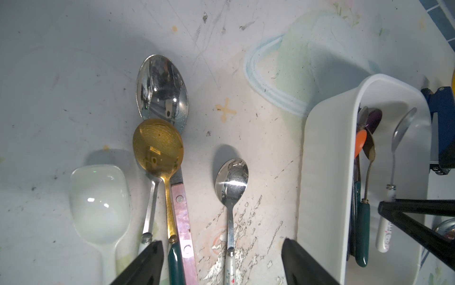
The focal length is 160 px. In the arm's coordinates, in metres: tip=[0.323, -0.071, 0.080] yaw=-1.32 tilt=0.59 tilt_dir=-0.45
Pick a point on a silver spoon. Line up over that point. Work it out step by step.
Silver spoon: at (231, 181)
Where the gripper would land: (195, 202)
Offset right in the image ≈ 0.029 m
Offset up in the image ≈ 0.021 m
Image right, in the arm's axes = (cos(yaw), sin(yaw)) = (cos(-1.32), sin(-1.32)) = (0.248, -0.969)
Image up, in the arm's axes = (-sin(yaw), cos(yaw)) = (0.969, 0.248)
Move = offset right * image right + offset up * image up = 0.029 * (0.248, -0.969) + 0.021 * (0.969, 0.248) = (0.028, -0.023) m
New position = tip + move = (0.323, -0.071) + (0.028, -0.023) = (0.351, -0.094) m
Length of the move = sqrt(0.028^2 + (-0.023)^2) = 0.036 m
Lined up to begin with (within 0.02 m)? 0.036 >= 0.02, so no
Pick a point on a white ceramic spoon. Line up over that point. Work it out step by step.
White ceramic spoon: at (98, 191)
Where the gripper would land: (195, 202)
Offset right in the image ≈ -0.075 m
Offset up in the image ≈ 0.022 m
Image right, in the arm's axes = (cos(yaw), sin(yaw)) = (cos(-1.32), sin(-1.32)) = (0.248, -0.969)
Image up, in the arm's axes = (-sin(yaw), cos(yaw)) = (0.969, 0.248)
Move = offset right * image right + offset up * image up = -0.075 * (0.248, -0.969) + 0.022 * (0.969, 0.248) = (0.003, 0.078) m
New position = tip + move = (0.323, -0.071) + (0.003, 0.078) = (0.326, 0.007) m
Length of the move = sqrt(0.003^2 + 0.078^2) = 0.078 m
Lined up to begin with (within 0.02 m)? 0.078 >= 0.02, so no
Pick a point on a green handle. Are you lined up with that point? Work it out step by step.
Green handle: at (362, 235)
Where the gripper would land: (195, 202)
Offset right in the image ≈ 0.232 m
Offset up in the image ≈ -0.064 m
Image right, in the arm's axes = (cos(yaw), sin(yaw)) = (cos(-1.32), sin(-1.32)) = (0.248, -0.969)
Image up, in the arm's axes = (-sin(yaw), cos(yaw)) = (0.969, 0.248)
Move = offset right * image right + offset up * image up = 0.232 * (0.248, -0.969) + (-0.064) * (0.969, 0.248) = (-0.004, -0.241) m
New position = tip + move = (0.323, -0.071) + (-0.004, -0.241) = (0.319, -0.312) m
Length of the move = sqrt((-0.004)^2 + (-0.241)^2) = 0.241 m
Lined up (within 0.02 m)? 0.241 >= 0.02, so no
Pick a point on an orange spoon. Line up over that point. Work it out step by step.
Orange spoon: at (361, 137)
Where the gripper would land: (195, 202)
Offset right in the image ≈ 0.205 m
Offset up in the image ≈ 0.064 m
Image right, in the arm's axes = (cos(yaw), sin(yaw)) = (cos(-1.32), sin(-1.32)) = (0.248, -0.969)
Image up, in the arm's axes = (-sin(yaw), cos(yaw)) = (0.969, 0.248)
Move = offset right * image right + offset up * image up = 0.205 * (0.248, -0.969) + 0.064 * (0.969, 0.248) = (0.113, -0.183) m
New position = tip + move = (0.323, -0.071) + (0.113, -0.183) = (0.436, -0.254) m
Length of the move = sqrt(0.113^2 + (-0.183)^2) = 0.215 m
Lined up to begin with (within 0.02 m)? 0.215 >= 0.02, so no
